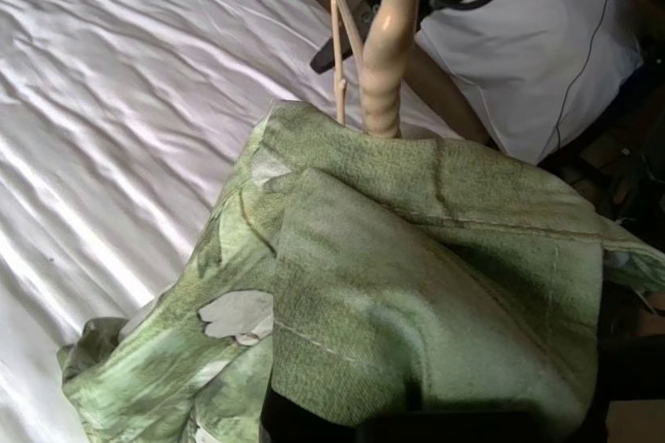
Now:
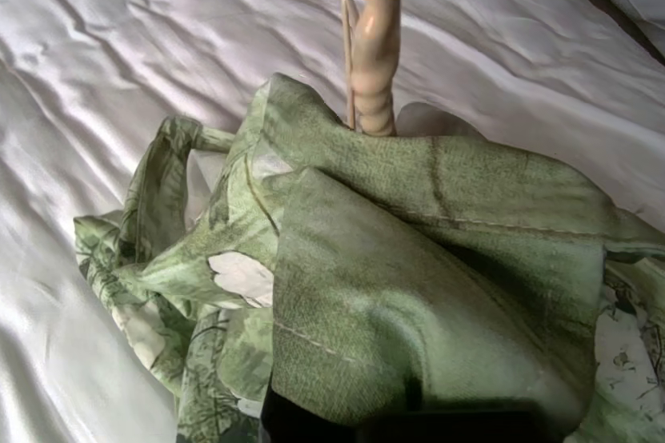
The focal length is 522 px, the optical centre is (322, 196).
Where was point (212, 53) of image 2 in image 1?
[82, 81]
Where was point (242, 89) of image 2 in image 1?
[105, 109]
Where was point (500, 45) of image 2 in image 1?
[307, 87]
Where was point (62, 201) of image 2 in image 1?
out of view
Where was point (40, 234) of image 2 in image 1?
out of view
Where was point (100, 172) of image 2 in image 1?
out of view
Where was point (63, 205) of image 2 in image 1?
out of view
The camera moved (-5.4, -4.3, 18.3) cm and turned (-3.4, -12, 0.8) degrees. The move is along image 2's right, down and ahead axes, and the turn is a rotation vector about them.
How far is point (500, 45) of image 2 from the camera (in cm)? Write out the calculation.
In image 1: (307, 87)
Lens distortion: small
Corrected for the turn = (307, 87) rotated by (3.4, 12, -0.8) degrees = (416, 52)
Shift in x = 416 - 500 = -84 px
Pixels from centre = 416 - 322 = 94 px
Depth = (focal length · move right - pixels from centre · move ahead) / shift = (522 · (-5.4) - 94 · 18.3) / (-84) = (-2818.8 - 1720.2) / (-84) = -4539 / (-84) = 54.0 cm
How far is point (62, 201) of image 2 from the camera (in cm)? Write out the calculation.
In image 1: out of view, so can't triangulate
Estimated depth ≈ 36.3 cm
